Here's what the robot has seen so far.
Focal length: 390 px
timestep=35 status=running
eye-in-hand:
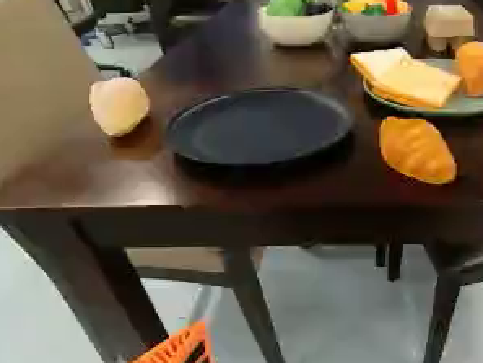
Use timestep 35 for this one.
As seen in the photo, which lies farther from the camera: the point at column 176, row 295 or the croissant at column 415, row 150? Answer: the point at column 176, row 295
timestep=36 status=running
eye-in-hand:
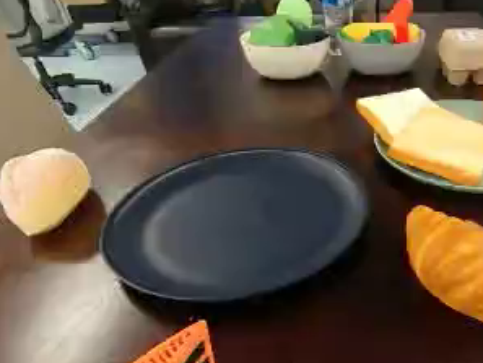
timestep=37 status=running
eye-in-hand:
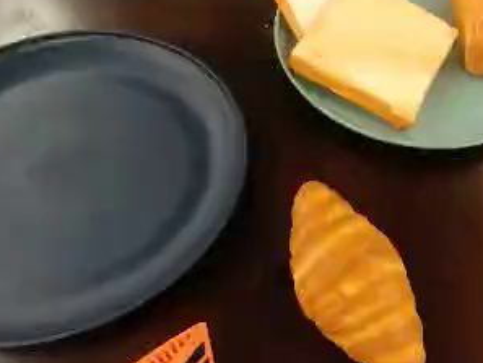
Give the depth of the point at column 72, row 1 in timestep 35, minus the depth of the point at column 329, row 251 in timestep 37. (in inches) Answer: 163.1 in
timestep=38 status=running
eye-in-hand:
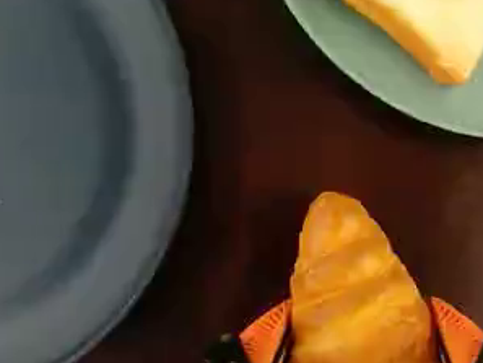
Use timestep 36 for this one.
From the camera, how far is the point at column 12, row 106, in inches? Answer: 34.4 in
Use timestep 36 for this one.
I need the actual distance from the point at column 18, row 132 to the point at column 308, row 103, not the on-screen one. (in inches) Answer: 21.2 in
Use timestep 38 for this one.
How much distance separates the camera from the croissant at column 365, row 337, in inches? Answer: 5.4 in
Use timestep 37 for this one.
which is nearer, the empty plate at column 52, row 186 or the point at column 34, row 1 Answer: the empty plate at column 52, row 186
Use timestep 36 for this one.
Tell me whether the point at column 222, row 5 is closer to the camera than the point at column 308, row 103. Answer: no
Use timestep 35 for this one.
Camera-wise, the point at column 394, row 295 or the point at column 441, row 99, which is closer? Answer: the point at column 441, row 99
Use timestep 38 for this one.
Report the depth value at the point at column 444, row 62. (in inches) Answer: 7.0 in
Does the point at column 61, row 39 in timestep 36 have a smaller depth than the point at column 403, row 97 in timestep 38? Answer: no
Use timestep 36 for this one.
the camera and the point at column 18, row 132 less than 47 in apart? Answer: yes
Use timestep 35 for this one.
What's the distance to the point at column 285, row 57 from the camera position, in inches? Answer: 34.0 in
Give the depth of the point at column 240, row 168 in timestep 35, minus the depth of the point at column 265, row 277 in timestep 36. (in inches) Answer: 6.3 in
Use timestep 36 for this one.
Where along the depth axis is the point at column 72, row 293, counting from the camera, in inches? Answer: 14.5 in
